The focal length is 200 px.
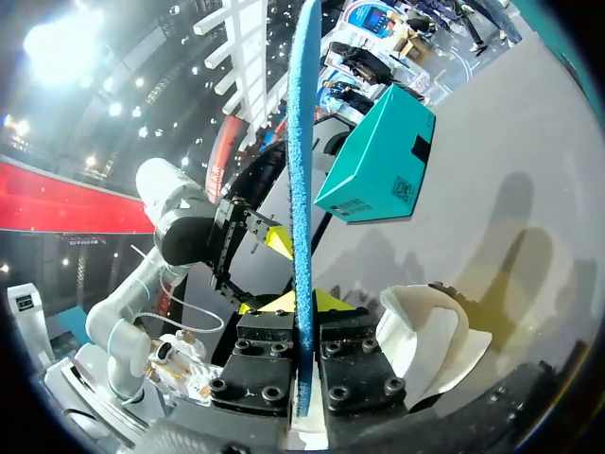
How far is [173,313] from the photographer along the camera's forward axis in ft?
7.408

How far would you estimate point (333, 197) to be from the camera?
503 mm

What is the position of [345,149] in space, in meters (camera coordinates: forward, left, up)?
(0.730, -0.148, 0.261)

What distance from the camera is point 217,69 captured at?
166.77 inches

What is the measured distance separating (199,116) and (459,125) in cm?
641.2

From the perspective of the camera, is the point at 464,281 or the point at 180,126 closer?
the point at 464,281

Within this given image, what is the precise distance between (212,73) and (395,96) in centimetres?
617.3

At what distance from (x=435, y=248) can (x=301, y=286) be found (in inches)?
10.40

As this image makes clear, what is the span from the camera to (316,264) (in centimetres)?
81.0

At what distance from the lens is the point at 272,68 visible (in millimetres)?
5788

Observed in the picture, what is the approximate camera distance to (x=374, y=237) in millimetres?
461

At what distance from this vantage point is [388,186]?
1.138 ft

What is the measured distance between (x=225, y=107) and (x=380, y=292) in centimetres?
694.4

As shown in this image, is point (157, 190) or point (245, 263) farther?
point (245, 263)

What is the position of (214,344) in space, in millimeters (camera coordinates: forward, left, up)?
(2059, 1227, -1678)

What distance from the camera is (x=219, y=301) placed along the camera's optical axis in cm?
240.5

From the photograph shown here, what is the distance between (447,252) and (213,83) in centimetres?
653.4

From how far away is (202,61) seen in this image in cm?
365.0

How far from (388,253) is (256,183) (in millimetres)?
2533

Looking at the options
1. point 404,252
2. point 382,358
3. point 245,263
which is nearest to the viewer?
point 382,358

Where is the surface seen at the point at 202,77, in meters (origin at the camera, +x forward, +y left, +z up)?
(4.002, 2.897, 3.920)

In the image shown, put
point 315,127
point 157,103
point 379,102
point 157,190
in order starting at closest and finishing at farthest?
point 157,190
point 379,102
point 315,127
point 157,103

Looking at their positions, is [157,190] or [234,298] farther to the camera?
[157,190]
